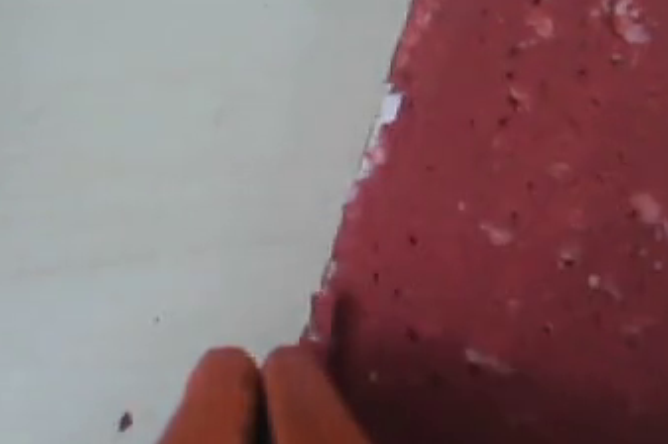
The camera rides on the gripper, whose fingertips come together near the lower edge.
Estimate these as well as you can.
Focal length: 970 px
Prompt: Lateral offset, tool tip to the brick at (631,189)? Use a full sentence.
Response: The lateral move that lines the hand up with the brick at (631,189) is 50 millimetres right.

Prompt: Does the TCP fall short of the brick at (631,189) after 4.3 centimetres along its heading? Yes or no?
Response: no

